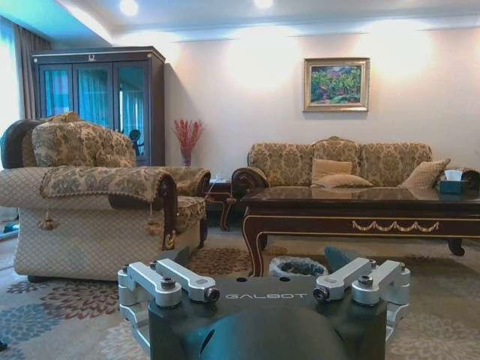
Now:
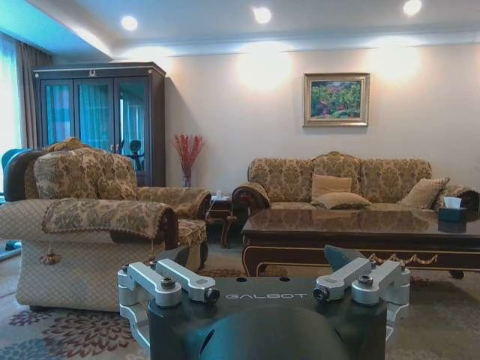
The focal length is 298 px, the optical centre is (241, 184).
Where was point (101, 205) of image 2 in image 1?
[99, 170]
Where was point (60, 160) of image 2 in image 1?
[58, 128]
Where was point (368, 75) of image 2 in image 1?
[368, 60]
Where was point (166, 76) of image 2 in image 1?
[166, 62]
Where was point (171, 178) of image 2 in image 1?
[170, 163]
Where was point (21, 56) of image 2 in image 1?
[19, 40]
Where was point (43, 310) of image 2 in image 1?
[41, 280]
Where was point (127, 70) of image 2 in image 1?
[126, 54]
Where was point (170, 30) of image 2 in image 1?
[170, 15]
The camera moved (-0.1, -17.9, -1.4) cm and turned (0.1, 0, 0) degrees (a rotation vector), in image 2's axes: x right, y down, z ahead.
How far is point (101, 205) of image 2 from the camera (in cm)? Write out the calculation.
Same point in image 1: (99, 170)
Lens distortion: small
Without the rotation = (99, 170) rotated by (-0.1, 0, 0) degrees = (99, 171)
Disparity in y = 171 - 205 = -34 px
Pixels from centre = 171 - 184 = -13 px
Depth = (focal length · move down - pixels from centre · move ahead) / disparity = (298 · (-17.9) - (-13) · (-1.4)) / (-34) = (-5334.2 - 18.2) / (-34) = -5352.4 / (-34) = 157.4 cm
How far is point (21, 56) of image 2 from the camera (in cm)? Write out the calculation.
Same point in image 1: (19, 40)
Lens distortion: small
Without the rotation = (19, 40) rotated by (-0.1, 0, 0) degrees = (19, 41)
Disparity in y = 41 - 56 = -15 px
Pixels from centre = 41 - 184 = -143 px
Depth = (focal length · move down - pixels from centre · move ahead) / disparity = (298 · (-17.9) - (-143) · (-1.4)) / (-15) = (-5334.2 - 200.2) / (-15) = -5534.4 / (-15) = 369.0 cm
